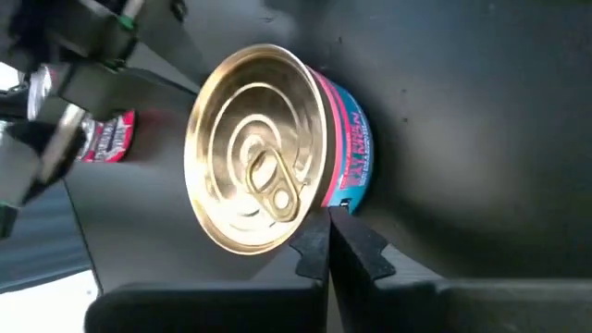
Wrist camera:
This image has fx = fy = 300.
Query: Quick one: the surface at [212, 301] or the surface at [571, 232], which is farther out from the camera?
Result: The surface at [571, 232]
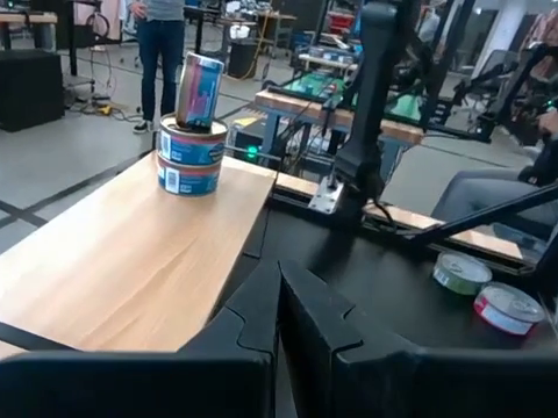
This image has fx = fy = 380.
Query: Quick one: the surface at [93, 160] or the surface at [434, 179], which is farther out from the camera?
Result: The surface at [434, 179]
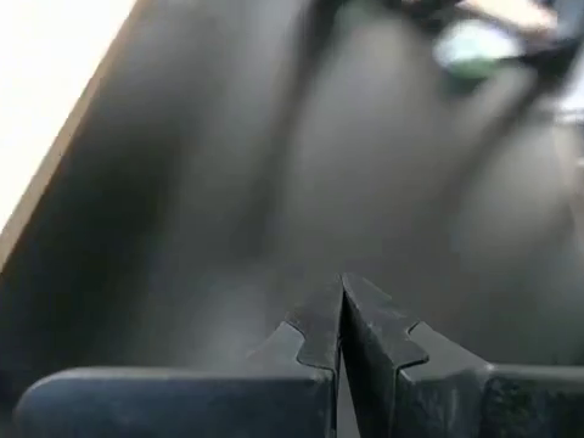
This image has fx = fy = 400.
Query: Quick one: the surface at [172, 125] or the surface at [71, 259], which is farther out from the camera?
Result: The surface at [172, 125]
